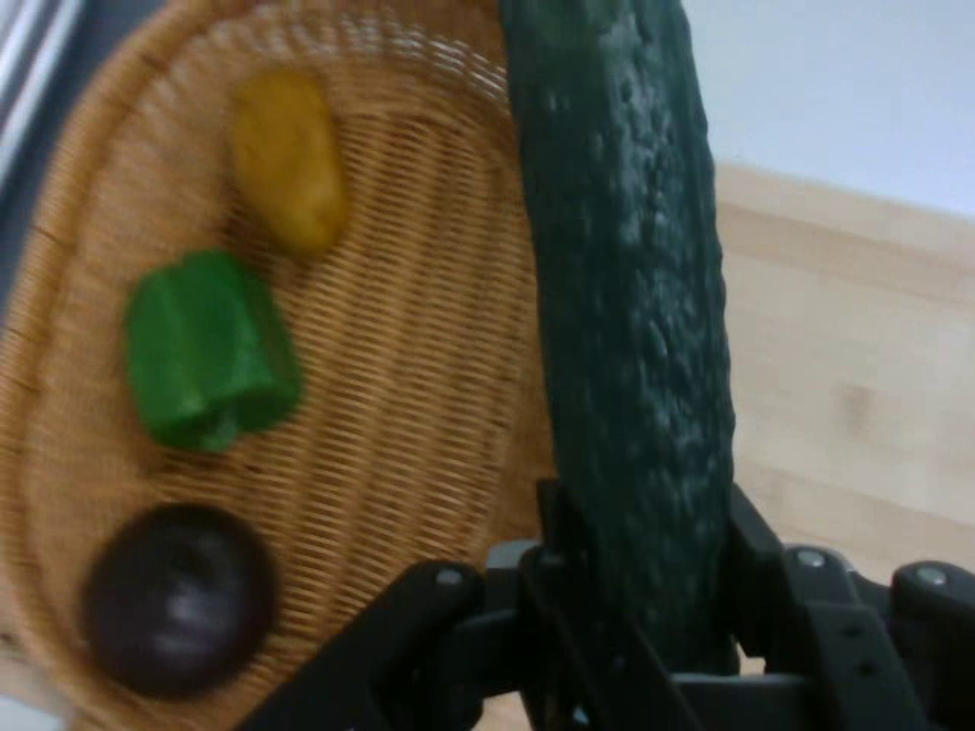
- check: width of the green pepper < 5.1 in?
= Yes.
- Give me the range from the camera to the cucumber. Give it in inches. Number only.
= 5.3
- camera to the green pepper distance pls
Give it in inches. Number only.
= 15.4
